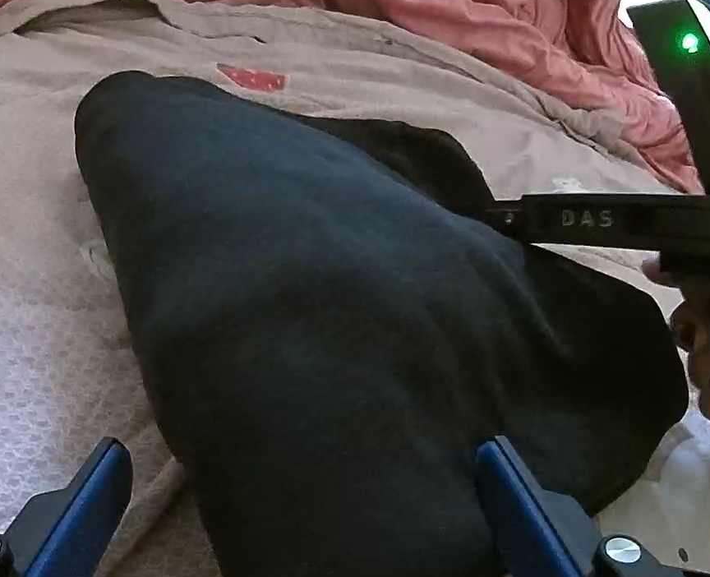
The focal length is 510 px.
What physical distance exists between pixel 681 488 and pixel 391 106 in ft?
1.106

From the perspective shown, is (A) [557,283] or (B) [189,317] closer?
(B) [189,317]

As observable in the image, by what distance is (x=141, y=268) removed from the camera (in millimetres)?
121

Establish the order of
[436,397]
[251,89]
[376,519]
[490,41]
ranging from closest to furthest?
[376,519] → [436,397] → [251,89] → [490,41]

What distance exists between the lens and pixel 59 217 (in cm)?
18.8

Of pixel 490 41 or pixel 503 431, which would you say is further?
pixel 490 41

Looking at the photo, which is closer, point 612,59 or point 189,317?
point 189,317

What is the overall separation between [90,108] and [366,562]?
0.673ft

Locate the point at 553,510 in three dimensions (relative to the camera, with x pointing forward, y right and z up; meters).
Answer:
(0.083, 0.038, -0.040)

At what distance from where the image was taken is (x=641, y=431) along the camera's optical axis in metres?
0.157

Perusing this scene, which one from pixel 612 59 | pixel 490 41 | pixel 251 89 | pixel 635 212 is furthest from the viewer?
pixel 612 59

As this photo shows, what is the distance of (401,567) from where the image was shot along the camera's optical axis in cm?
8.4

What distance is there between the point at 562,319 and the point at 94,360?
0.152 metres

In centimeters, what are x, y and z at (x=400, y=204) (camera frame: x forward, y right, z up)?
(14.4, 1.3, 2.4)

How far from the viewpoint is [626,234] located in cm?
15.3

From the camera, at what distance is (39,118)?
0.787 feet

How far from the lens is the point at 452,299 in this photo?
0.128 meters

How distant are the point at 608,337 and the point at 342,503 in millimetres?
119

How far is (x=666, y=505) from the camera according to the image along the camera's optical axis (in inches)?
6.89

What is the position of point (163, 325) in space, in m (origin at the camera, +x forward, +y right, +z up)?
(0.104, -0.041, -0.008)

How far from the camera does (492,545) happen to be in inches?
3.80

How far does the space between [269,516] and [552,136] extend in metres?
0.570

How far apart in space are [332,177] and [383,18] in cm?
50.7
